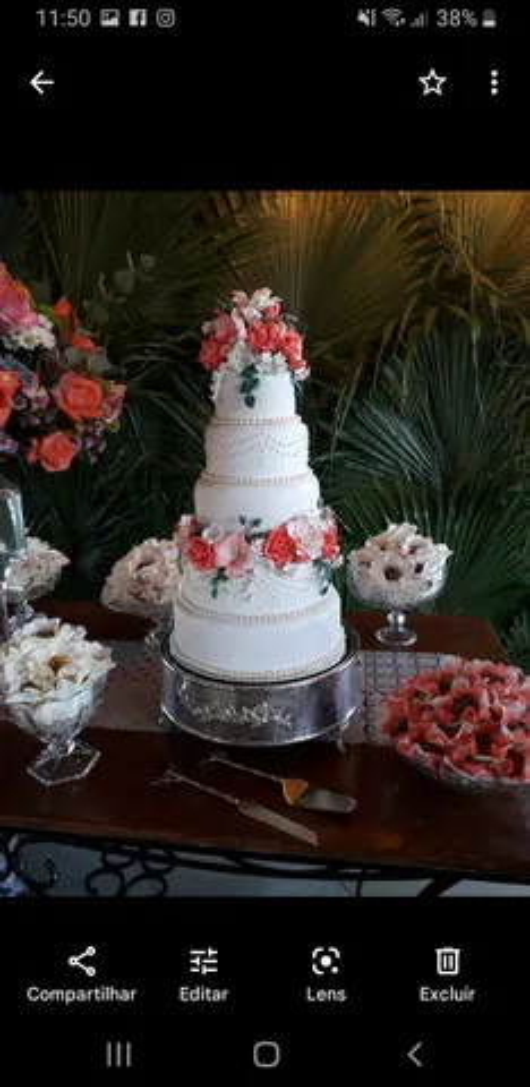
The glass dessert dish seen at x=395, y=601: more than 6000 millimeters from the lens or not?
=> No.
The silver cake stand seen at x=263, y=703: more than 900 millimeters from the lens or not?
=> Yes.
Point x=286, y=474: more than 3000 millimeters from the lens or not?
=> No.
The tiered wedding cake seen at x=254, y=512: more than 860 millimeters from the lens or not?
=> Yes.
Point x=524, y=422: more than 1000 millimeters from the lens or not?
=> Yes.
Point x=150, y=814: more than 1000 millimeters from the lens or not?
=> Yes.
